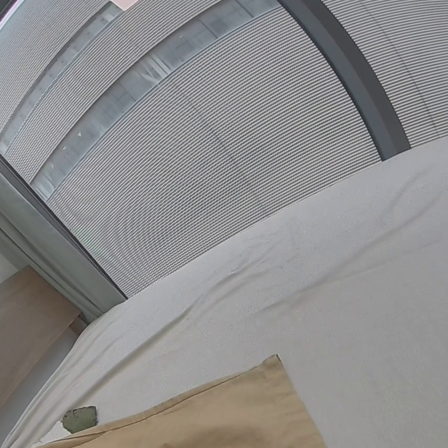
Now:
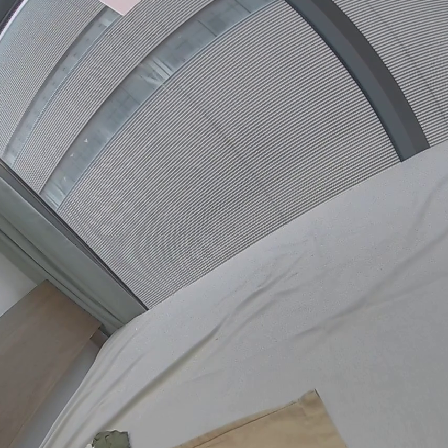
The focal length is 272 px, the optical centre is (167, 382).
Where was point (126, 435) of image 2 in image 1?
[94, 409]
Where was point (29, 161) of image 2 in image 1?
[21, 151]
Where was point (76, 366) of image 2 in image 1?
[53, 352]
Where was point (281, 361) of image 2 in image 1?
[246, 333]
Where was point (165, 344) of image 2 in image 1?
[139, 327]
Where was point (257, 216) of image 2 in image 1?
[239, 210]
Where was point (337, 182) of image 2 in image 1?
[318, 180]
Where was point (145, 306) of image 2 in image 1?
[125, 296]
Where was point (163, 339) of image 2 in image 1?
[138, 323]
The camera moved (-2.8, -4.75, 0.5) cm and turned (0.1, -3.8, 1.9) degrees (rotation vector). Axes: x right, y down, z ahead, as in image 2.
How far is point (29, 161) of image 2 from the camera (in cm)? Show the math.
Match in image 1: (21, 151)
Lens distortion: too large to triangulate
Depth ≈ 100.4 cm
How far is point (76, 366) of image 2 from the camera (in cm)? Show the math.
Match in image 1: (53, 352)
Lens distortion: too large to triangulate
Depth ≈ 133.5 cm
